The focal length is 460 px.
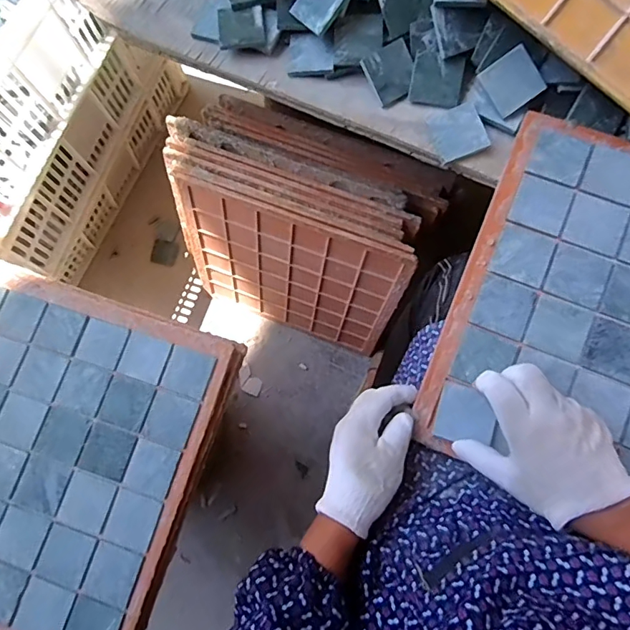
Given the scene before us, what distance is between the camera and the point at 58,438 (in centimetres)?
48.5

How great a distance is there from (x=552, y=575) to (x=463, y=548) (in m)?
0.058

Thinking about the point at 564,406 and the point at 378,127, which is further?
the point at 378,127

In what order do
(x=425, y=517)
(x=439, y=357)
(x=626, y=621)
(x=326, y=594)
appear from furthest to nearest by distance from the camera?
(x=439, y=357) → (x=425, y=517) → (x=326, y=594) → (x=626, y=621)

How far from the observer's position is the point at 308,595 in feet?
1.099

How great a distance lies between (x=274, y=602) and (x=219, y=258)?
551 millimetres

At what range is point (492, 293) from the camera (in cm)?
43.2

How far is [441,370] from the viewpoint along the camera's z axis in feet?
1.409

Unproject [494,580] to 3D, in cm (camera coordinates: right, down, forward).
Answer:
(11.7, 17.3, 31.1)

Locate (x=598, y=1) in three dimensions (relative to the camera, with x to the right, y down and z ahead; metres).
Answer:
(0.244, -0.271, 0.402)

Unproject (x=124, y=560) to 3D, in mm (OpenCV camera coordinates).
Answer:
(-189, 243, 459)

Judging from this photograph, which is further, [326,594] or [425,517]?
[425,517]

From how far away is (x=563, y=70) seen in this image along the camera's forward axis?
43.4cm

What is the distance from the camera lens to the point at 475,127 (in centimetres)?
44.7

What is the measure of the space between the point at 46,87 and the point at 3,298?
0.318 metres

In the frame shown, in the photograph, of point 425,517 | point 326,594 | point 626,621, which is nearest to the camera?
point 626,621

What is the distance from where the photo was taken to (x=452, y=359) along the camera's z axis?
1.405ft

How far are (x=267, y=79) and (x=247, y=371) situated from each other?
558 millimetres

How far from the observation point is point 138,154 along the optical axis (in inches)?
36.55

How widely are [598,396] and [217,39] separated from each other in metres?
0.505

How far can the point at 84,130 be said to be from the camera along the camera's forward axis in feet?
2.502

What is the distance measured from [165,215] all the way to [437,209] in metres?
0.582

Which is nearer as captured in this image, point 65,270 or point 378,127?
point 378,127
